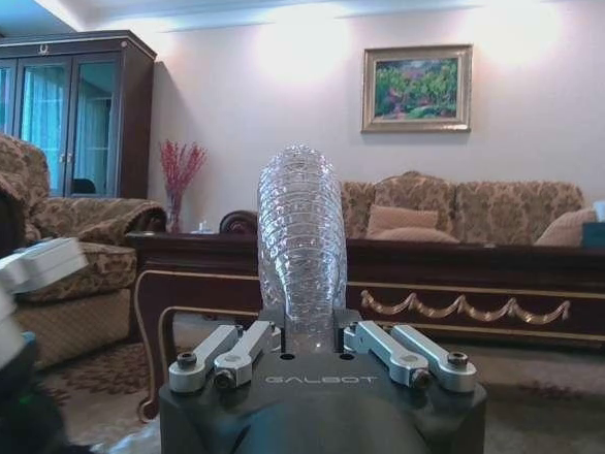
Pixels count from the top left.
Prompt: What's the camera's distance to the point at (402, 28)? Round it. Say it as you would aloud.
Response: Three hundred thirteen centimetres

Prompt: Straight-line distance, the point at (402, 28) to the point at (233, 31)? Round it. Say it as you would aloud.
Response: One hundred thirty-eight centimetres

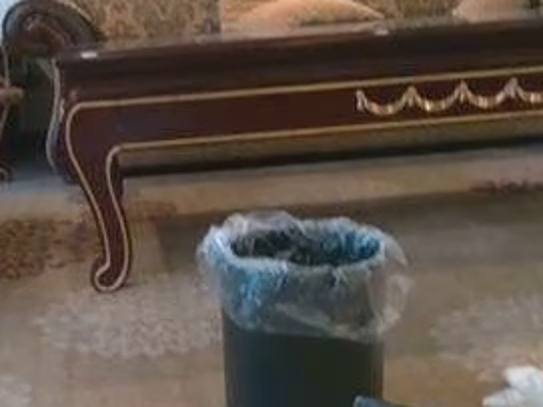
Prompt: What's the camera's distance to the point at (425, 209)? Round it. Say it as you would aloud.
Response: Two hundred twenty-nine centimetres

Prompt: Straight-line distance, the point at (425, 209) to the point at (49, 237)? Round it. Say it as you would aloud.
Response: One hundred five centimetres

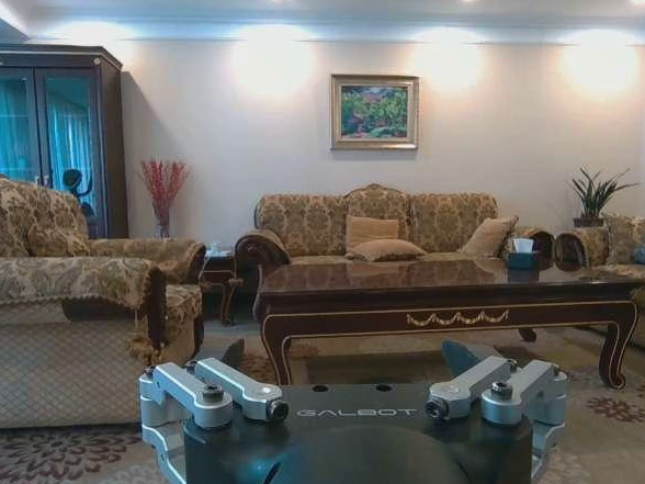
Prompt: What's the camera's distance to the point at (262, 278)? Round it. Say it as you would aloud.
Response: Two hundred ninety-two centimetres

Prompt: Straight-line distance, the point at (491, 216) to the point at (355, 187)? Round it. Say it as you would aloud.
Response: One hundred twenty centimetres

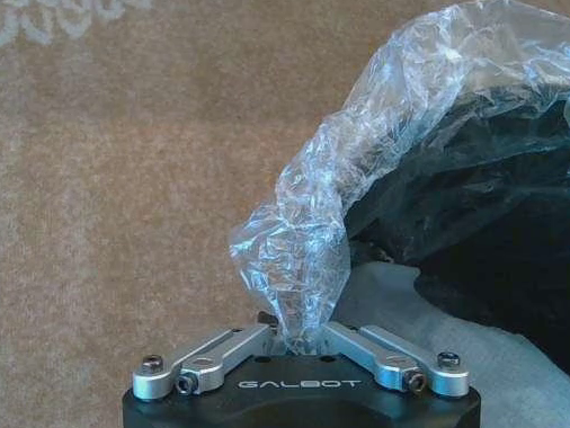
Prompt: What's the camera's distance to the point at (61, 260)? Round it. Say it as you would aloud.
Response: Forty-two centimetres

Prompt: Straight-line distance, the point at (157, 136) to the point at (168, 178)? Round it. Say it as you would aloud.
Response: Five centimetres

